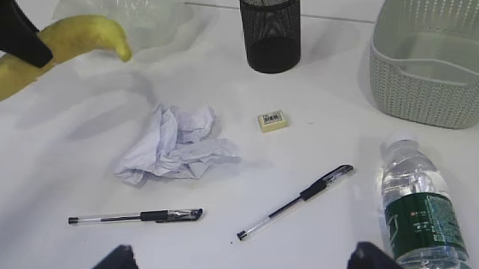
[request] Suppose the camera were aimed squarely at the bottle at (x=427, y=243). Which way, right or left, should it pan to center the small eraser at (x=271, y=121)?
[reply] Left.
[request] A scanner reads this picture one horizontal line at a time, beginning with the top line. Which of the small eraser at (x=271, y=121) or the bottle at (x=427, y=243) does it reach first?
[reply] The small eraser.
[request] If someone wants the gripper to back off from the bottle at (x=427, y=243), which way, right or left, should they move it in the camera's view?
[reply] Left.
[request] If grasping right here misses the small eraser at (x=271, y=121), should the retry be further to the right or left in the camera view?
[reply] Right.
